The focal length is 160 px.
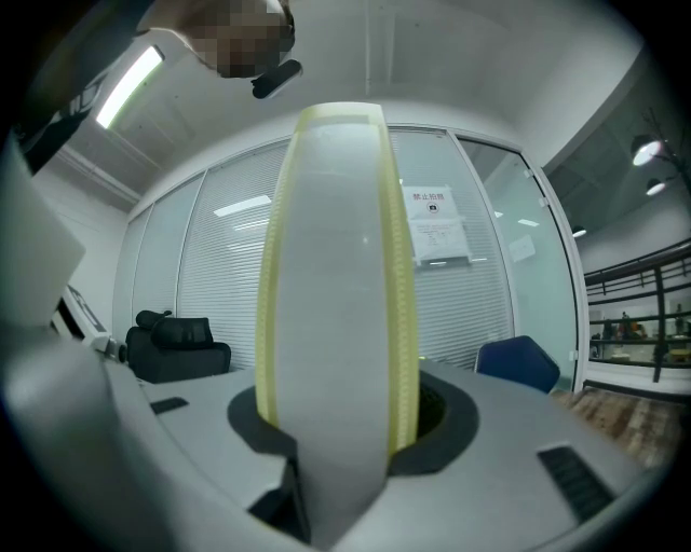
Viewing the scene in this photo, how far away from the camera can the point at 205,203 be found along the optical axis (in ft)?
3.310

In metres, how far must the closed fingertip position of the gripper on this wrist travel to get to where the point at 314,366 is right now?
0.052

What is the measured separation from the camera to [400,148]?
96.8 cm

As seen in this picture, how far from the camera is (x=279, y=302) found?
0.198ft

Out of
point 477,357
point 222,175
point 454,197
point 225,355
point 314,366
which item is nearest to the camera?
point 314,366

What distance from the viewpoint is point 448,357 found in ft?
2.220

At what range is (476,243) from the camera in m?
0.784

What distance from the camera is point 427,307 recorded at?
0.739m

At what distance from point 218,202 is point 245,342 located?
41.83 inches

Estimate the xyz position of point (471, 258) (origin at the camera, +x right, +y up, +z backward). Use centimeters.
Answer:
(65.4, 9.3, -76.9)

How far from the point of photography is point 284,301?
0.061 meters

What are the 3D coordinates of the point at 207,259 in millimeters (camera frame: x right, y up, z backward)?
(-969, 108, -888)

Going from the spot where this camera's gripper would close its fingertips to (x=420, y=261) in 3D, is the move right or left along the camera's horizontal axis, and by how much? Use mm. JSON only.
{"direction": "right", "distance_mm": 352}

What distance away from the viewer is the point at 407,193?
2.828 ft

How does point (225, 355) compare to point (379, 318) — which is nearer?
point (379, 318)

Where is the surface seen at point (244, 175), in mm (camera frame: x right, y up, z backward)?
(-841, 790, -1027)

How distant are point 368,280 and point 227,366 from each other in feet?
3.212

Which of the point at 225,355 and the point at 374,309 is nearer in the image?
the point at 374,309

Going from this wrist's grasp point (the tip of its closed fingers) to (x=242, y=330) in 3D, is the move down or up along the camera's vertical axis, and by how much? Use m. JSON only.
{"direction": "down", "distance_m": 0.252}

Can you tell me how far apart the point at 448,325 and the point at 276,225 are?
864 mm

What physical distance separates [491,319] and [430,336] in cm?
37.8

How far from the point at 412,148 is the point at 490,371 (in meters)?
1.410

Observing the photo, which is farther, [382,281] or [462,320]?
[462,320]

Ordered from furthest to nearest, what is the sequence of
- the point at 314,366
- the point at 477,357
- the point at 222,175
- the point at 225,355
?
the point at 222,175 > the point at 225,355 > the point at 477,357 > the point at 314,366

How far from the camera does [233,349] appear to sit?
75.4 cm

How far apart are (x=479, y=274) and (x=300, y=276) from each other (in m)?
0.993

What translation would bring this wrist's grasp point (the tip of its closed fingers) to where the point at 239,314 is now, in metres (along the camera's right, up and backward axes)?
(-0.622, -0.166, -0.688)
